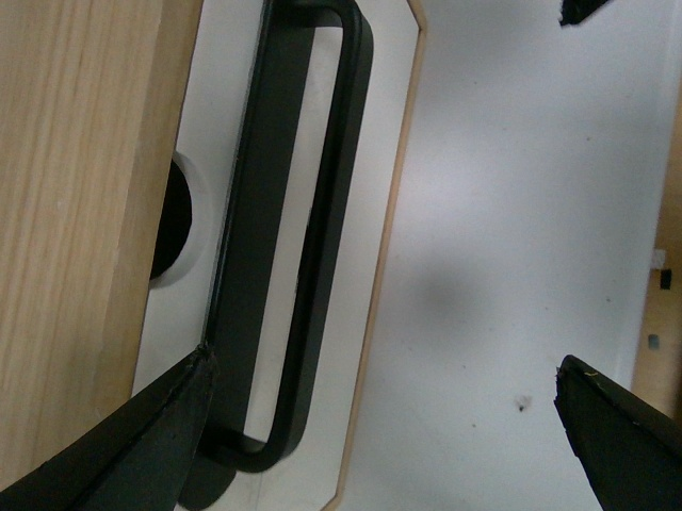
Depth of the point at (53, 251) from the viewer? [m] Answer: 0.117 m.
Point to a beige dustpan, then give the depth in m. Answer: No beige dustpan visible.
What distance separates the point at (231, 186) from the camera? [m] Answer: 0.145 m.
